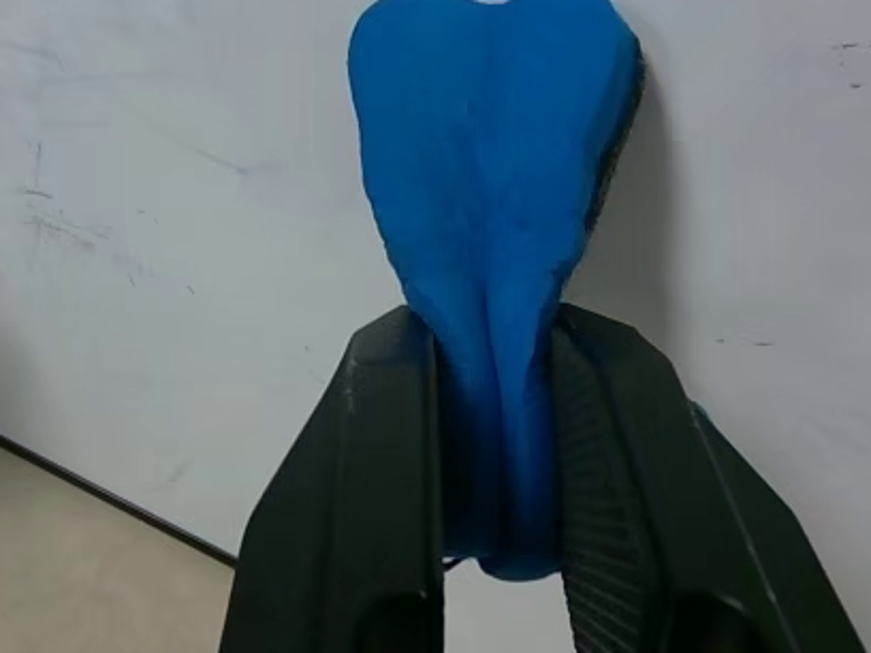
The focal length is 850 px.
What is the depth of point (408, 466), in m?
0.07
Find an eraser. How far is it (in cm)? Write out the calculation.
Pixel: (498, 188)
Edge pixels: (492, 3), (526, 580)
Apparent size = √((526 − 492)² + (580 − 3)²) = 578 px
Real size ≈ 6.7 cm
Distance from the camera = focal length × real size / apparent size = 850 × 6.7 / 578 = 9.9 cm
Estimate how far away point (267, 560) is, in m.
0.06
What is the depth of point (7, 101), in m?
0.16
